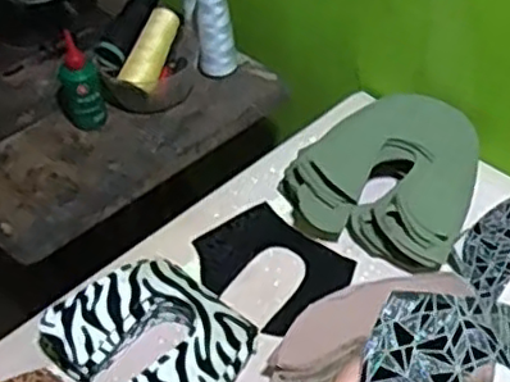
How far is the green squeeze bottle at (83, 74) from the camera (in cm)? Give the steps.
Opposite edges: (64, 31), (89, 131)
Actual size ≈ 11.8 cm
Size in pixels = √((89 − 64)² + (131 − 31)²) = 103 px
Focal length ≈ 770 px
Distance from the camera = focal length × actual size ÷ size in pixels = 770 × 11.8 ÷ 103 = 88.2 cm
